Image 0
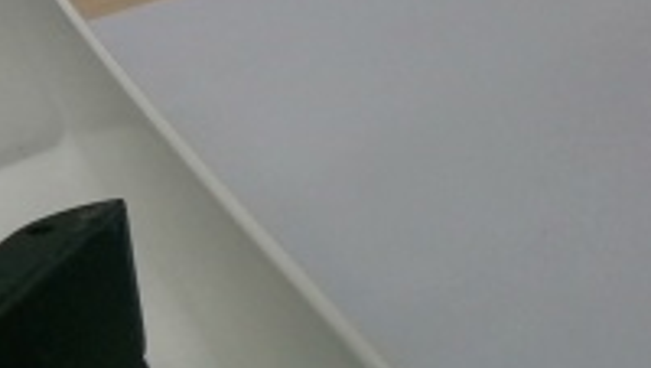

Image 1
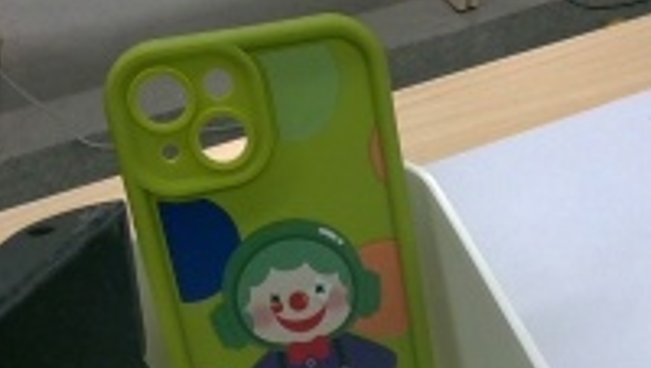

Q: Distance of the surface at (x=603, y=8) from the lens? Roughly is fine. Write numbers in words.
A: one thousand seven hundred fifteen millimetres
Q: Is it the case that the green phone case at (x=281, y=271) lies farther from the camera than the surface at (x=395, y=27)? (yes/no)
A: no
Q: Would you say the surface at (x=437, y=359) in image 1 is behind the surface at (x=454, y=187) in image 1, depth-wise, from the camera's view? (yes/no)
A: no
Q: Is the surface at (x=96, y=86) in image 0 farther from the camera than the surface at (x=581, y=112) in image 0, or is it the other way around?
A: the surface at (x=581, y=112) in image 0
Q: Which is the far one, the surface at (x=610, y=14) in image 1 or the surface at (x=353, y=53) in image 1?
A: the surface at (x=610, y=14) in image 1
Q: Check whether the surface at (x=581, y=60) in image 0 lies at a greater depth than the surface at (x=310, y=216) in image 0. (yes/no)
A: yes
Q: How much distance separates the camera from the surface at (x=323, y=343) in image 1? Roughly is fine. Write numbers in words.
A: two hundred thirteen millimetres
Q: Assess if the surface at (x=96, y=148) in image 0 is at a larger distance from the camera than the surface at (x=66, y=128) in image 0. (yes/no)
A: no
